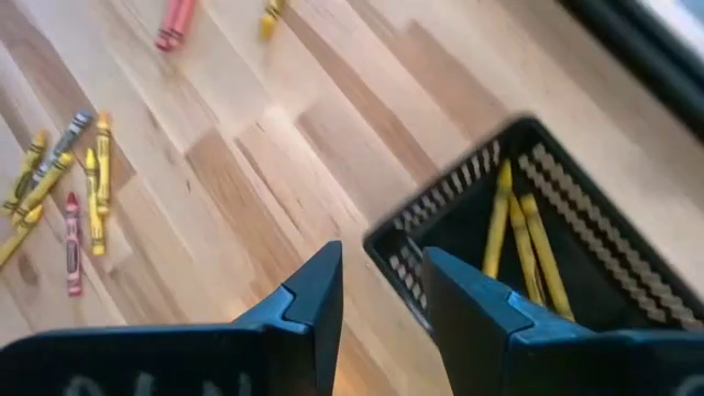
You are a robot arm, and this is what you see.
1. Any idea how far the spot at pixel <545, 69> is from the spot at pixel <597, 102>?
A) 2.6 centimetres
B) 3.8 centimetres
B)
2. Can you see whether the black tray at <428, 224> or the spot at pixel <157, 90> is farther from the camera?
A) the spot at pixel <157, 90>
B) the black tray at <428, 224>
A)
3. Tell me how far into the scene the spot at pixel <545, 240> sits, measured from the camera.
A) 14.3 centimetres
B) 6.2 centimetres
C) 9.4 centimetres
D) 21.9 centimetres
D)
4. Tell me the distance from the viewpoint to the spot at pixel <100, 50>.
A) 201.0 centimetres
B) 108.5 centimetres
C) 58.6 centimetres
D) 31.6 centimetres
D)
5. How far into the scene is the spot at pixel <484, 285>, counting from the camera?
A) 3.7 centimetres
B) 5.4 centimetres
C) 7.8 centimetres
C)
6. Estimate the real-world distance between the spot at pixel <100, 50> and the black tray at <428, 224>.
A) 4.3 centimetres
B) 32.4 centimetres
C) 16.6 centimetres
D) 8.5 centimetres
B)
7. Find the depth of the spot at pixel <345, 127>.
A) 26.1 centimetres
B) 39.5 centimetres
A)
